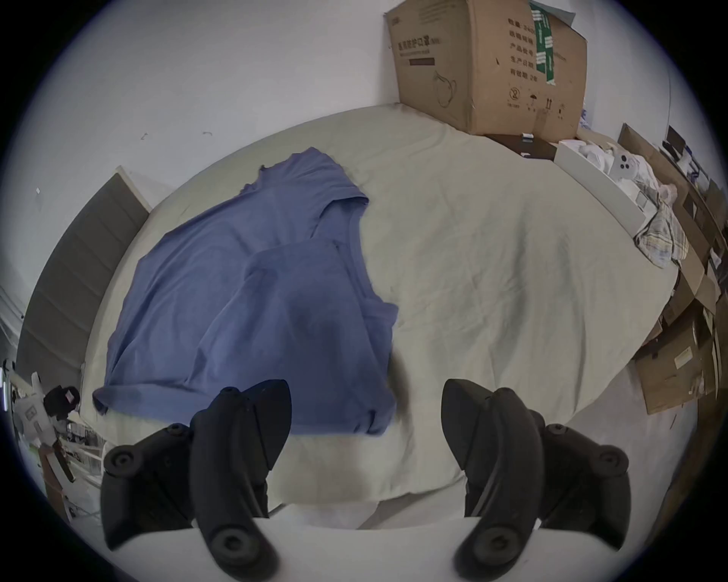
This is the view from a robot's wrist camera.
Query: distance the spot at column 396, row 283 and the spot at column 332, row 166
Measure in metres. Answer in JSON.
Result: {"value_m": 0.291}
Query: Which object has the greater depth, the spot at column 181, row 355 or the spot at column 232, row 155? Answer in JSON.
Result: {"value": "spot at column 232, row 155"}
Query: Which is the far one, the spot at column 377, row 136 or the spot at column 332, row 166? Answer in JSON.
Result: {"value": "spot at column 377, row 136"}
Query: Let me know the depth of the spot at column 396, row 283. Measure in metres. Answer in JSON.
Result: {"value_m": 0.223}
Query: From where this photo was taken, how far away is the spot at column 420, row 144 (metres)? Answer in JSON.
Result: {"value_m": 0.405}
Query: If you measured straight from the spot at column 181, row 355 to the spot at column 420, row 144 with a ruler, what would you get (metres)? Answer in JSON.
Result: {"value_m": 0.600}
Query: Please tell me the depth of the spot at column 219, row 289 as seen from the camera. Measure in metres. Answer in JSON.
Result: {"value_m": 0.267}
